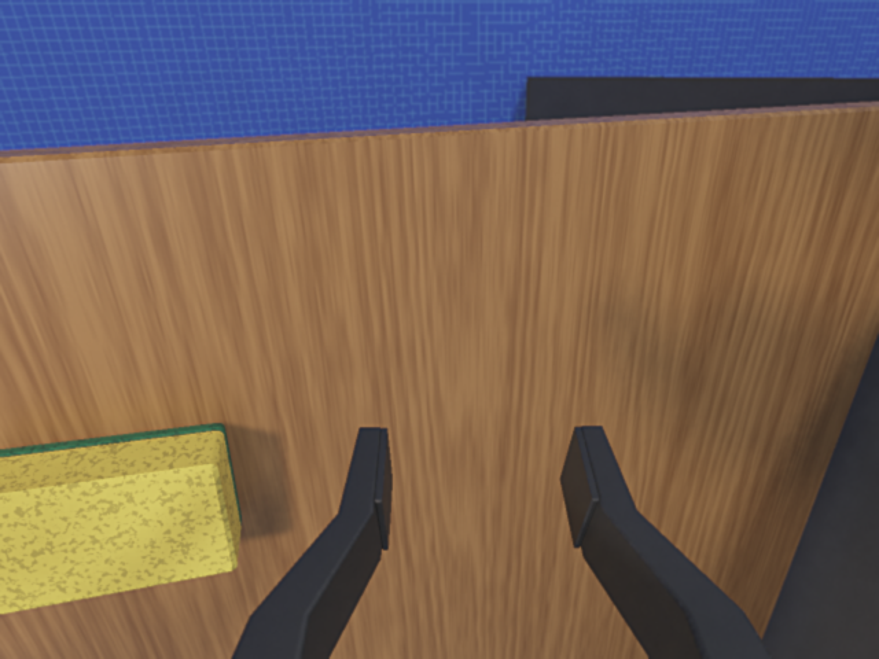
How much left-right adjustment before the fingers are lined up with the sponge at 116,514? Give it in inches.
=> 5.8in left
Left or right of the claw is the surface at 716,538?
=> right
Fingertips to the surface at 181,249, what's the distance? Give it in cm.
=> 16.7cm
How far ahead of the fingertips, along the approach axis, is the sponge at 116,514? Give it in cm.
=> 4.6cm
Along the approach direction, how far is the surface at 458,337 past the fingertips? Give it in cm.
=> 13.1cm
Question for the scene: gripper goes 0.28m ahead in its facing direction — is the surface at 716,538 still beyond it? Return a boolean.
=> false
